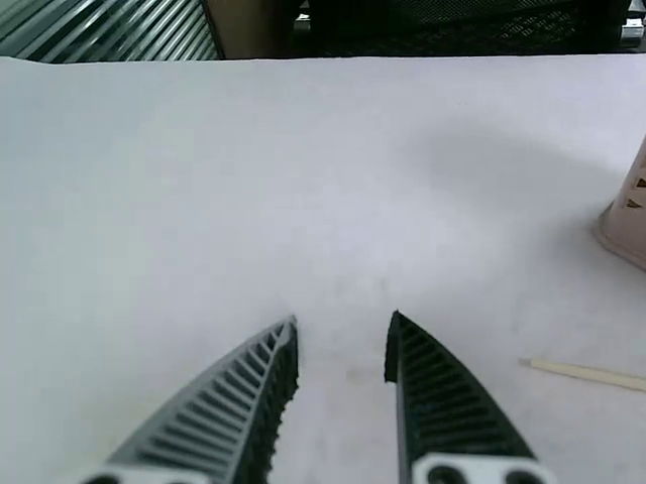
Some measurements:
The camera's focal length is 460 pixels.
Please tell me the depth of the spot at (x=330, y=280) as seen from the camera.
roughly 24.8 centimeters
Please tell me the depth of the spot at (x=108, y=420) as seen from the camera.
roughly 21.5 centimeters
Please tell me the depth of the spot at (x=464, y=134) as seen from the camera.
roughly 30.8 centimeters
Please tell me the depth of the spot at (x=426, y=118) as seen from the camera.
roughly 32.6 centimeters
Please tell me the depth of the spot at (x=441, y=410) as seen from the camera.
roughly 9.7 centimeters
Please tell me the depth of the spot at (x=369, y=396) as seen from the camera.
roughly 20.7 centimeters
Tell me how far it is between the spot at (x=108, y=420) and the spot at (x=441, y=410).
roughly 17.7 centimeters
Find the distance between the spot at (x=434, y=143) and the camera.
roughly 30.7 centimeters
